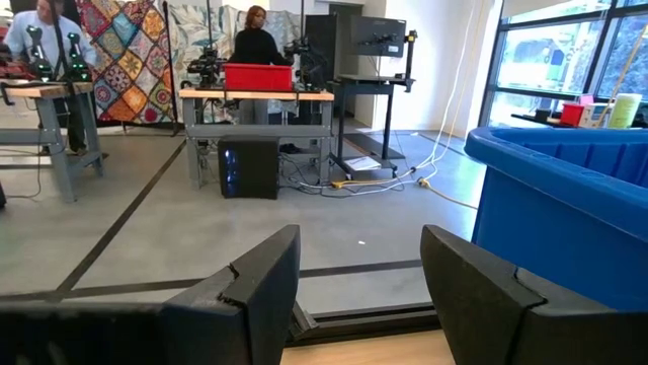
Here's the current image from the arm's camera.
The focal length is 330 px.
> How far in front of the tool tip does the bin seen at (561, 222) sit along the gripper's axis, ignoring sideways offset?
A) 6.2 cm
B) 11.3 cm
A
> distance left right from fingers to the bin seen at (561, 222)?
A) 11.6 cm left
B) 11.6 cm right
B
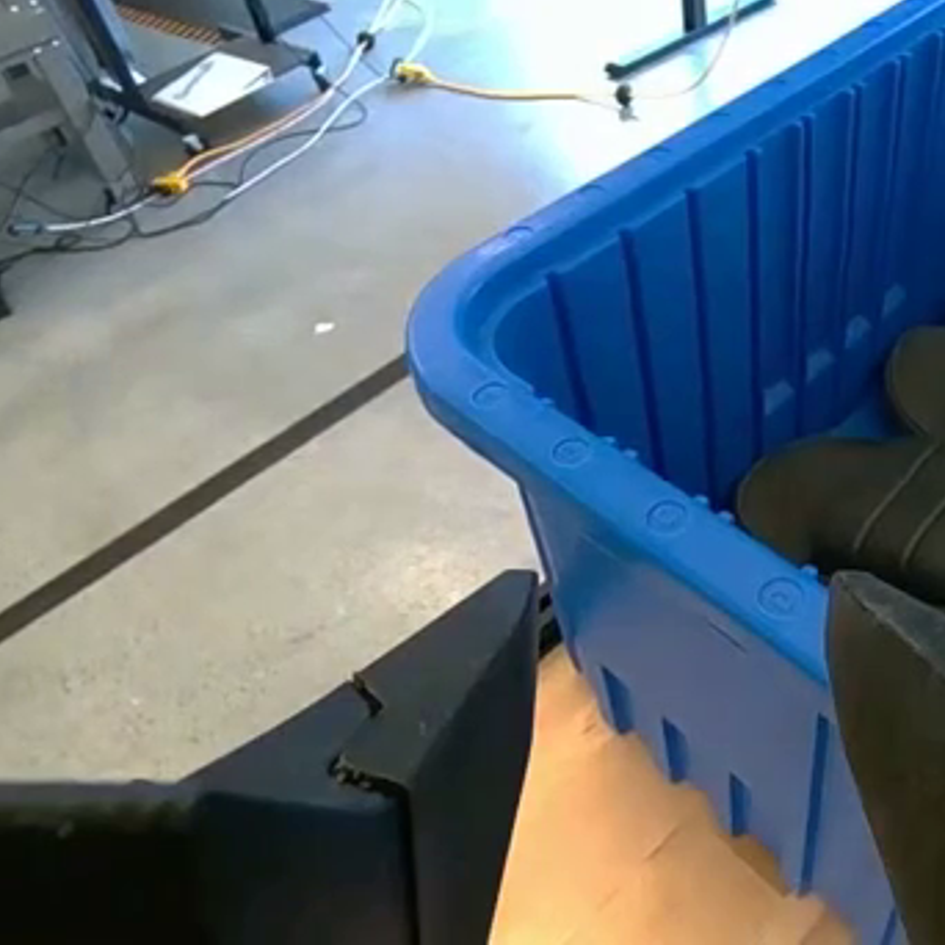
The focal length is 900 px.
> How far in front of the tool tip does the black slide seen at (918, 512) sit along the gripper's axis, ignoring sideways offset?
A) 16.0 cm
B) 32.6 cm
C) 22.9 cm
C
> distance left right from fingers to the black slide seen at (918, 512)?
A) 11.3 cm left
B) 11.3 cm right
B
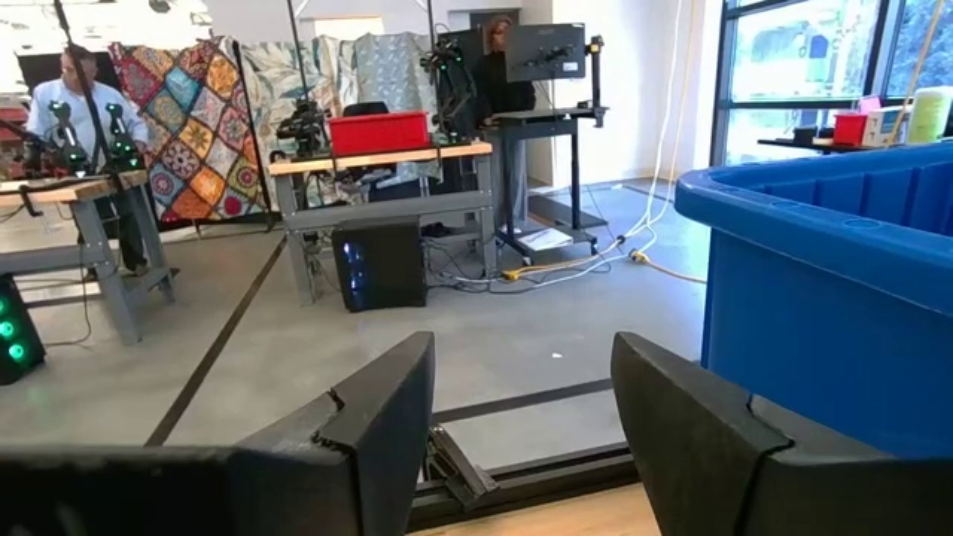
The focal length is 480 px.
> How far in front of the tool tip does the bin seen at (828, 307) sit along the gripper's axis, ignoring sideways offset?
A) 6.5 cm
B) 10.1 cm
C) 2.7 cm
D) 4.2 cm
A
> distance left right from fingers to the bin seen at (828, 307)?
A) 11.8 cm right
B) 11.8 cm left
A
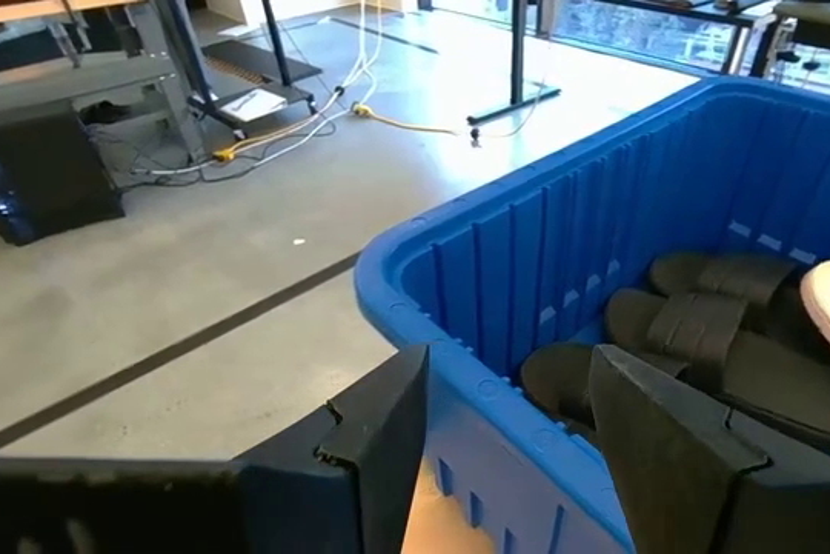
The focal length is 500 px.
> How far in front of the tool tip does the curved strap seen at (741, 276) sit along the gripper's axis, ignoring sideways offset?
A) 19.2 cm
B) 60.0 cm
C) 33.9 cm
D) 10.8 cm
C
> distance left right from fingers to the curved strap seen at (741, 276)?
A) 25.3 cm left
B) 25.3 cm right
B
